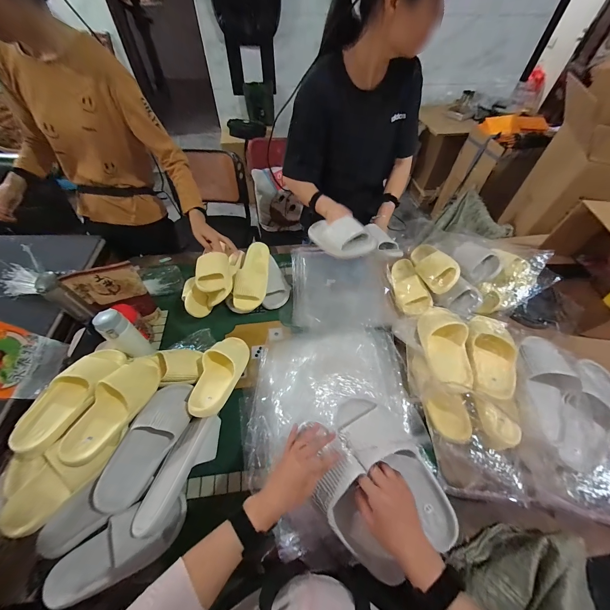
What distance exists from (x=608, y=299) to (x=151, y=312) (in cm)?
144.9

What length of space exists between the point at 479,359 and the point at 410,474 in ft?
1.015

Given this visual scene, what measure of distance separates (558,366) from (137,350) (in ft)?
3.610

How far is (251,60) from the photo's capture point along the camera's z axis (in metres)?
1.715

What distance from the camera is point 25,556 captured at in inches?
19.89

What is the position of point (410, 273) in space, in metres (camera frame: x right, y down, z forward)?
(0.368, -0.108, 0.910)

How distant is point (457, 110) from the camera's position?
174.1 centimetres

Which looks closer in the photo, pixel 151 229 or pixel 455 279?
pixel 455 279

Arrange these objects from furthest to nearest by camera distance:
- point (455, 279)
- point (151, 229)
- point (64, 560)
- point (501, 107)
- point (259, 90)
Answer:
point (259, 90) → point (501, 107) → point (151, 229) → point (455, 279) → point (64, 560)

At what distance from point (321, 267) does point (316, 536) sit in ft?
2.490

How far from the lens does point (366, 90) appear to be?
2.281ft

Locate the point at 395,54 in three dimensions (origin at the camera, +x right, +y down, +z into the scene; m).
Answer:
(0.214, -0.597, 0.620)

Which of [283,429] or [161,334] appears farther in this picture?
[161,334]

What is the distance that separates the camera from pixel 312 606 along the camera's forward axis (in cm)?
32.0

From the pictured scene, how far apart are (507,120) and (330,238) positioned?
5.016ft

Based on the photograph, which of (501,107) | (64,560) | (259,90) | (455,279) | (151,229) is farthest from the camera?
(259,90)

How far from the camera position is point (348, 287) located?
3.006 feet

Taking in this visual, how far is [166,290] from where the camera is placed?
92.8 cm

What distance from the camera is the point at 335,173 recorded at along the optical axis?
0.835 m

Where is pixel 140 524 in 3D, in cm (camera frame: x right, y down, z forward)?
(-30.7, 41.0, 48.6)

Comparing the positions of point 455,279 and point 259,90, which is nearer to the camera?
point 455,279

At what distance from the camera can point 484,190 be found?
1.580 m

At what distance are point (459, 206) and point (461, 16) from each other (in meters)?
1.304
